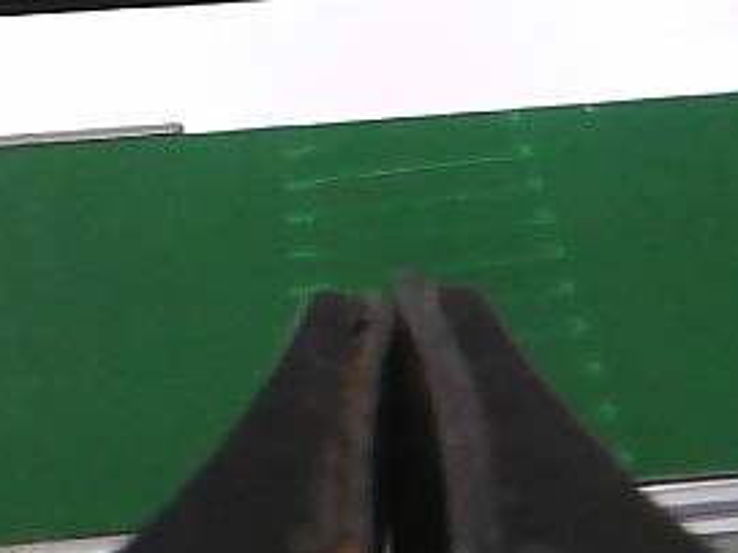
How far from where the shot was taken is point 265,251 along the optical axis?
1.303 ft

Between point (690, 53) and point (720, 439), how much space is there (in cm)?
27.7

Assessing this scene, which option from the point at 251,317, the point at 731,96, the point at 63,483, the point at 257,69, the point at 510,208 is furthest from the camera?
the point at 257,69

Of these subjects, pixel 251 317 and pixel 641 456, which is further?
pixel 251 317

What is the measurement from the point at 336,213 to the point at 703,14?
10.66 inches

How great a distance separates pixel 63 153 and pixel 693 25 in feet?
1.001

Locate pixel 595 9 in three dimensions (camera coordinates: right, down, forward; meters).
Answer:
(0.104, -0.122, 0.604)

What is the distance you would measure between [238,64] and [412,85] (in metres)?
0.078

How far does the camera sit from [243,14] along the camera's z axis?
0.605 metres

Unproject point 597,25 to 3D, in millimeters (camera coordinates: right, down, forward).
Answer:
(104, -113, 596)

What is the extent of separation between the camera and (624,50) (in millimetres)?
582

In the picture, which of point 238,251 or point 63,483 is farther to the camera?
point 238,251

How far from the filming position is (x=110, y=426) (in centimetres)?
35.3

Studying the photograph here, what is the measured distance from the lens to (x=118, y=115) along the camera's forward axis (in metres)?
0.554

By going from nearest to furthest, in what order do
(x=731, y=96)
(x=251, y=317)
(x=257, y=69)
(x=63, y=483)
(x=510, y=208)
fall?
(x=63, y=483), (x=251, y=317), (x=510, y=208), (x=731, y=96), (x=257, y=69)

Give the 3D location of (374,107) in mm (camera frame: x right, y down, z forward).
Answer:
(2, -70, 555)

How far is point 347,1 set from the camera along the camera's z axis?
0.613 metres

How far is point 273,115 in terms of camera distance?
553mm

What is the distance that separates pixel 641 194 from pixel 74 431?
180mm

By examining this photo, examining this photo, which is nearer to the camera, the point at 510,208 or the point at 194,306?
the point at 194,306

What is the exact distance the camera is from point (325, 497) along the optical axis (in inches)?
3.24

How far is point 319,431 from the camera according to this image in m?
0.092

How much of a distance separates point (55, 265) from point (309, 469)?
320mm
